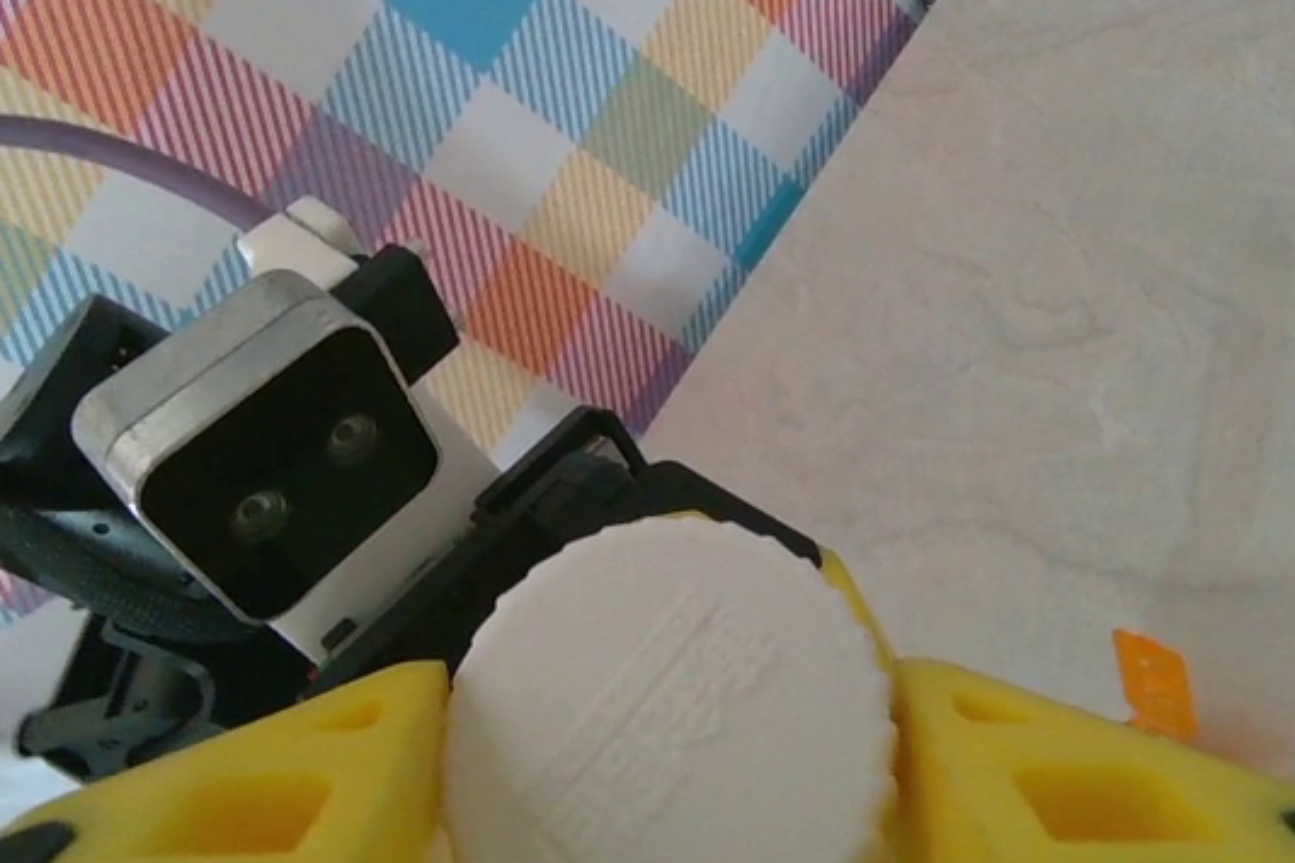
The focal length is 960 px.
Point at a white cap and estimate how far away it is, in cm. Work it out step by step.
Position in the image: (672, 738)
Edge pixels: (449, 727), (891, 727)
Apparent size = 891 - 449 = 442 px
Actual size ~ 3.9 cm
Distance from the camera = focal length * actual size / apparent size = 960 * 3.9 / 442 = 8.5 cm
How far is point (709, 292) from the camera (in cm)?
83.8
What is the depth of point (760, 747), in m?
0.080
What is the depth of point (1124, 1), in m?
0.592
